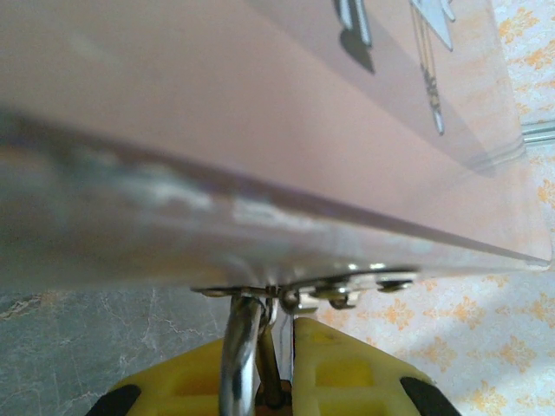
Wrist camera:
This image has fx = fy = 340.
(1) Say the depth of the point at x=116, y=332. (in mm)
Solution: 163 millimeters or so.
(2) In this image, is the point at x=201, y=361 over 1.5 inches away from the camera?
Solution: Yes
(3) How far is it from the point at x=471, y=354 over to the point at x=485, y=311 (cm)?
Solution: Straight line: 7.9 centimeters.
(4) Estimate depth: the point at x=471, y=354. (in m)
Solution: It's 0.592 meters away.
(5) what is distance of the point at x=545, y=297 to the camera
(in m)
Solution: Approximately 0.588 meters.
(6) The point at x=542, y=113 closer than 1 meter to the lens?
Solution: Yes
